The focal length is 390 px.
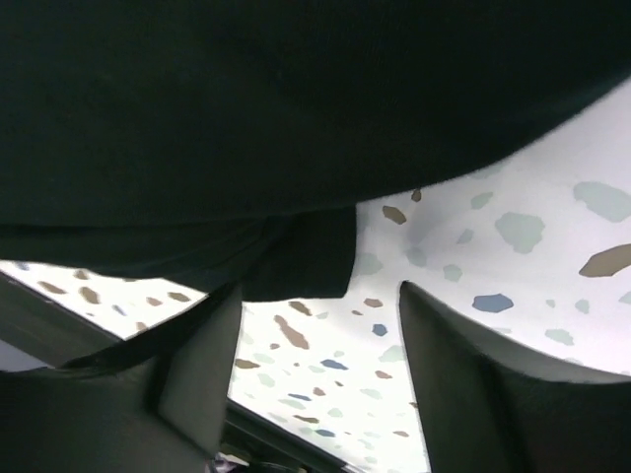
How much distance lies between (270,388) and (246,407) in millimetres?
49

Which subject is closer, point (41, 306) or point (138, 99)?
point (138, 99)

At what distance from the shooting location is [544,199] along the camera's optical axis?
12.7cm

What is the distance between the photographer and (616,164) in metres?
0.114

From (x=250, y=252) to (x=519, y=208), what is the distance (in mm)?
98

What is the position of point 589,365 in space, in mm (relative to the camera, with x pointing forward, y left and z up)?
(174, -121, -56)

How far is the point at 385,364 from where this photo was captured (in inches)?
8.49

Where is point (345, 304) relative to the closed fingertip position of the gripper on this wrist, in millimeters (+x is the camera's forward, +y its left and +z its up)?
(41, -12, -13)

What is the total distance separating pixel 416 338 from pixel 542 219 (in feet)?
0.198

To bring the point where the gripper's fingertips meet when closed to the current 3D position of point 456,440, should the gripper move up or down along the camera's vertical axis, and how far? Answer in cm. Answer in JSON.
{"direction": "down", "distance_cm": 2.7}

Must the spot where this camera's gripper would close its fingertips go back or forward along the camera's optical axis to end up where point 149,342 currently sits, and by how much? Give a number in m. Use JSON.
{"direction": "back", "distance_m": 0.063}

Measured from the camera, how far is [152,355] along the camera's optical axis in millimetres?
77

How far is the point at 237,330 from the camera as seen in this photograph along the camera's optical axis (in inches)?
5.53

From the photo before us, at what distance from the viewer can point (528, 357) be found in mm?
77

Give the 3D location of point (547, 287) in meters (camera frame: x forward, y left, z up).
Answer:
(0.151, -0.088, -0.018)

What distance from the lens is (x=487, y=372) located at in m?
0.070

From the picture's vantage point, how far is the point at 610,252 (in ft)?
0.439

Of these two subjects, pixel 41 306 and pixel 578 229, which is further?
pixel 41 306

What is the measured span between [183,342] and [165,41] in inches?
3.01

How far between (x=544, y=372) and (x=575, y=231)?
0.090m

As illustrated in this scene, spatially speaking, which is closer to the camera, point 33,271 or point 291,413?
point 33,271

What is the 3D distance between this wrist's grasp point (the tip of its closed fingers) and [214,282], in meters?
0.047

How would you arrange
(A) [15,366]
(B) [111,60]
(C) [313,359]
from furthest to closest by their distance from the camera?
(A) [15,366] > (C) [313,359] > (B) [111,60]

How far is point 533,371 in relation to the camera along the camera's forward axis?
6.3cm

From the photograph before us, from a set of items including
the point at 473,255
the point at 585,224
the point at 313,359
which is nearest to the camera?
the point at 585,224

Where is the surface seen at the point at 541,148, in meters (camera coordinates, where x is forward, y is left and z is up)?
(0.117, -0.066, 0.029)

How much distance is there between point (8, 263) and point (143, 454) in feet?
0.825
